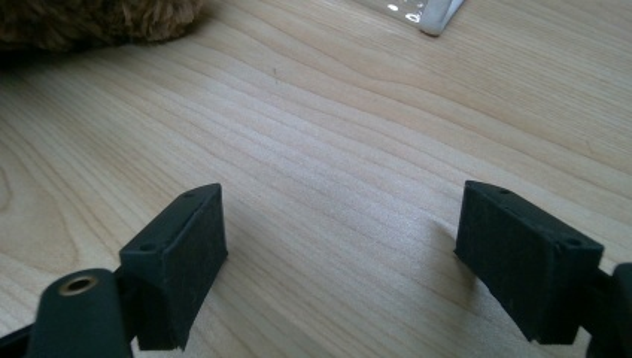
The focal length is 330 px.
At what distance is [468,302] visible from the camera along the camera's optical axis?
11.1 centimetres

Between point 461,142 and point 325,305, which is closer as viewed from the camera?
point 325,305

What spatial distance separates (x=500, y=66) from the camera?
0.168 meters

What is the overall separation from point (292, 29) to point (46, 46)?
12.8cm

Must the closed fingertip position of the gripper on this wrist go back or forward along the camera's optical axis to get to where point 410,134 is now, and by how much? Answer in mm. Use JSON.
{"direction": "forward", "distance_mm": 34}

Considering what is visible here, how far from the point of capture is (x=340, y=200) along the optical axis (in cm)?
13.0

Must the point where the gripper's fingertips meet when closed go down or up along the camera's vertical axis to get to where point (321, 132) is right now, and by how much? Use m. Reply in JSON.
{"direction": "up", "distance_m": 0.028}

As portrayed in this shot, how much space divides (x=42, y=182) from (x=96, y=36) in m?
0.087

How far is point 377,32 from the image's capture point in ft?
0.591

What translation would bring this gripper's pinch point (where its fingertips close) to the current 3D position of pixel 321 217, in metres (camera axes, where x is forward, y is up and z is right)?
(0.014, -0.008, -0.007)

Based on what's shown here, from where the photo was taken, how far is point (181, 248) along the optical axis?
0.066m

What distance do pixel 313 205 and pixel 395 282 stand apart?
4.2 centimetres

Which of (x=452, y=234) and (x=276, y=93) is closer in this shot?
(x=452, y=234)

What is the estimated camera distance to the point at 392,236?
0.123 m

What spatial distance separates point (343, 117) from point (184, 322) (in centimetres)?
11.0

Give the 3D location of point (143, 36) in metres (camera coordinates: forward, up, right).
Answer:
(0.174, 0.077, -0.093)

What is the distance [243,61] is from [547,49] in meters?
0.164

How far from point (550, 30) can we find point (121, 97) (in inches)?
9.21

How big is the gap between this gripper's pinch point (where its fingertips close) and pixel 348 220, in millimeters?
17

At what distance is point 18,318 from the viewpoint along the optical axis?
107mm

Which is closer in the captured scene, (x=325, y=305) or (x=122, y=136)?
(x=325, y=305)

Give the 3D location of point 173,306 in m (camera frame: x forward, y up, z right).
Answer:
(0.063, -0.025, -0.028)

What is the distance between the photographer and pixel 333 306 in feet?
0.362

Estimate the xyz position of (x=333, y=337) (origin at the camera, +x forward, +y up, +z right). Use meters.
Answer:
(0.106, -0.052, 0.006)

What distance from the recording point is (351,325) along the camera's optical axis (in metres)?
0.107
